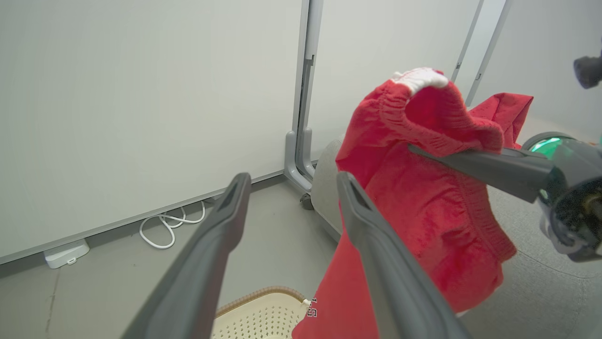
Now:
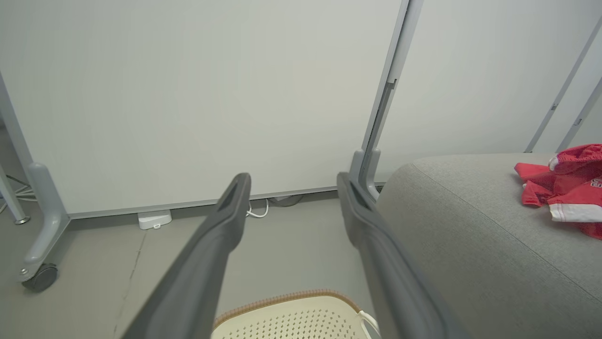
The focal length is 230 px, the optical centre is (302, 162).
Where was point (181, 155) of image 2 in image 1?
[78, 174]
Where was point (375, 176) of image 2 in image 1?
[311, 155]
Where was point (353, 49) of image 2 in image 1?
[261, 25]
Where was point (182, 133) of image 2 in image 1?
[71, 148]
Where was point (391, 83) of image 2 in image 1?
[309, 59]
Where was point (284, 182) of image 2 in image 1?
[216, 180]
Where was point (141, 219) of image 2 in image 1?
[48, 258]
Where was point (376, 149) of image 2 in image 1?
[307, 128]
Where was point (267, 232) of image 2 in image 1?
hidden
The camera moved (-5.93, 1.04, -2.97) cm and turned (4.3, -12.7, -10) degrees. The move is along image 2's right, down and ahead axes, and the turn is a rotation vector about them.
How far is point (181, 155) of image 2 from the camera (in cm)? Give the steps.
Same point in image 1: (78, 174)
Lens distortion: too large to triangulate
Depth: about 65.0 cm
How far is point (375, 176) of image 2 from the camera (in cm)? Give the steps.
Same point in image 1: (311, 155)
Lens distortion: small
With the camera's turn undone = (311, 155) rotated by (-4.3, 12.7, 10) degrees = (363, 179)
Shift in x = 363 - 375 = -12 px
Pixels from centre = 363 - 302 = 61 px
Depth = (focal length * move right - pixels from centre * move ahead) / shift = (230 * (-5.93) - 61 * (-2.97)) / (-12) = (-1363.9 - (-181.17)) / (-12) = -1182.73 / (-12) = 98.6 cm
